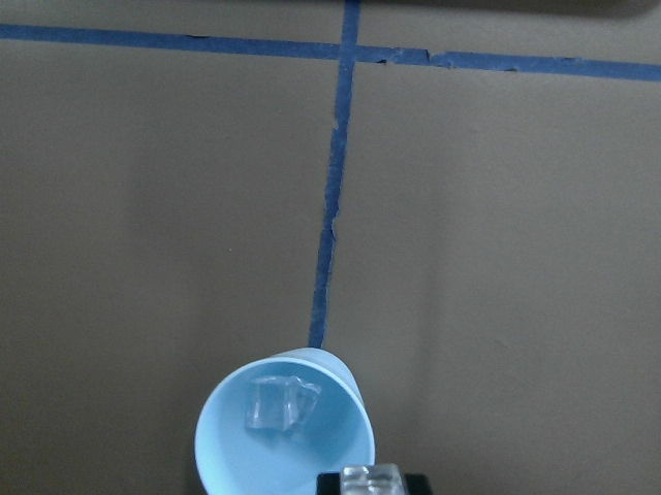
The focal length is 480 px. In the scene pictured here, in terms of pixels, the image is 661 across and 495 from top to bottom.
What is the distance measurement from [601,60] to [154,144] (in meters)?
0.271

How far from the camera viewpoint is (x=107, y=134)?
0.984ft

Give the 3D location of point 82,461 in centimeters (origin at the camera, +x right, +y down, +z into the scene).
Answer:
(-15.5, 13.4, 29.5)

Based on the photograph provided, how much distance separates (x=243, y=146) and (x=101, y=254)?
0.111 m

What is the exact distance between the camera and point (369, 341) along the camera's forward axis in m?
0.282

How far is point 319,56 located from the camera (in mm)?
290

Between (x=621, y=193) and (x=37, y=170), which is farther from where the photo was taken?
(x=37, y=170)

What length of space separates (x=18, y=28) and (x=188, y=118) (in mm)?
131

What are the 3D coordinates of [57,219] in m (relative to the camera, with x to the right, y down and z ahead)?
(-0.173, -0.017, 0.301)

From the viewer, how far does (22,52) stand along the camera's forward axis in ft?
1.008

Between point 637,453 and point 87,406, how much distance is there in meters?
0.325

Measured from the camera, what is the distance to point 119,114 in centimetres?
30.0

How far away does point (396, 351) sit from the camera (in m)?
0.281

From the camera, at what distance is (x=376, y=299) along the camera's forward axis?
0.282 metres

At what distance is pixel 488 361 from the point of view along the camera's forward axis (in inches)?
10.86

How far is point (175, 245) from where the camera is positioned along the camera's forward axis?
0.294m

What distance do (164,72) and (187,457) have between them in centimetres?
23.7

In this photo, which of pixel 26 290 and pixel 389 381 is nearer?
pixel 389 381

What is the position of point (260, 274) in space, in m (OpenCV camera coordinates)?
(-0.043, 0.018, 0.289)

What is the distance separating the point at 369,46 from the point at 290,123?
0.066 m
